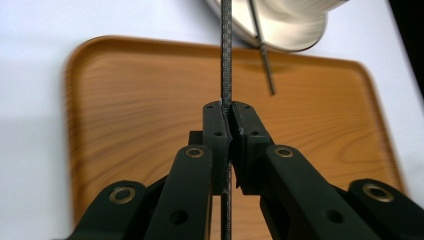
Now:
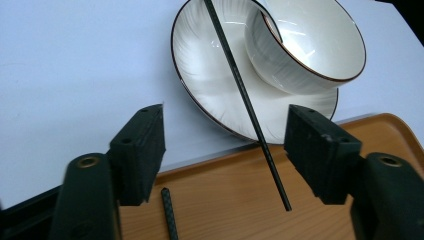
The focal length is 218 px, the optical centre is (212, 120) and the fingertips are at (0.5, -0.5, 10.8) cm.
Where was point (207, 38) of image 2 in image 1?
out of view
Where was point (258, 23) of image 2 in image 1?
out of view
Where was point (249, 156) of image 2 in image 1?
[242, 56]
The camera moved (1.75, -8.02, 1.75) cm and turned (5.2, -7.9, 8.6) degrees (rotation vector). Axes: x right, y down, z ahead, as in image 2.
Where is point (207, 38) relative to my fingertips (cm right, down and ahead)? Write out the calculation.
Match in image 1: out of view, so can't triangulate
Depth by eye ≈ 23.0 cm
Right of the camera = (x − centre x) × depth ÷ focal length = (207 − 212) × 23.0 ÷ 218 = -0.5 cm
Down from the camera = (y − centre y) × depth ÷ focal length = (38 − 120) × 23.0 ÷ 218 = -8.7 cm
From the fingertips = (right, down, depth) − fingertips = (-0.5, -8.7, 23.0) − (0.5, -0.5, 10.8) = (-1.0, -8.2, 12.2) cm
Between the fingers? no
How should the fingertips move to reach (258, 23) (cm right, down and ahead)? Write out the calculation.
Match in image 1: out of view, so can't triangulate
Depth by eye ≈ 17.3 cm
Right of the camera = (x − centre x) × depth ÷ focal length = (258 − 212) × 17.3 ÷ 218 = 3.7 cm
Down from the camera = (y − centre y) × depth ÷ focal length = (23 − 120) × 17.3 ÷ 218 = -7.7 cm
From the fingertips = (right, down, depth) − fingertips = (3.7, -7.7, 17.3) − (0.5, -0.5, 10.8) = (3.2, -7.2, 6.5) cm
Between the fingers? no
